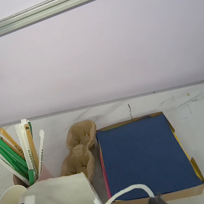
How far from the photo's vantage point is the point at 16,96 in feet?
2.306

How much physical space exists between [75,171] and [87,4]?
0.454 metres

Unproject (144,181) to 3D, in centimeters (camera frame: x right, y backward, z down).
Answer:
(9.5, -47.8, 17.9)

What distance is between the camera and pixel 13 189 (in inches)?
16.41

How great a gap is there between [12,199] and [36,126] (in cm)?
34.3

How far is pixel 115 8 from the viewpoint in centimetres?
53.9

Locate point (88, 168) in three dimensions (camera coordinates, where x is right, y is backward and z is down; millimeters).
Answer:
(-41, -503, 170)

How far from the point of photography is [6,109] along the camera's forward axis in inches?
29.29

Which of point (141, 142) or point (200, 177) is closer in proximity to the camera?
point (200, 177)

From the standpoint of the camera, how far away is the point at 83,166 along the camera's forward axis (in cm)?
56.1

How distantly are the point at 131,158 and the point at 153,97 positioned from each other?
27.1 cm

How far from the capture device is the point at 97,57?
63.1cm

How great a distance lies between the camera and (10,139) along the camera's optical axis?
471 millimetres

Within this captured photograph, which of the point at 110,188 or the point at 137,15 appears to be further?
the point at 137,15

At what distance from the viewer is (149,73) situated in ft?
2.308

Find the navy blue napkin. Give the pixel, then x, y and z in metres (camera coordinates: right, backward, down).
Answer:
(145,155), at (0.106, -0.523, 0.131)

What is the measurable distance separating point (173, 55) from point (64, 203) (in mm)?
548

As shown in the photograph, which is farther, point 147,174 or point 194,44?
point 194,44
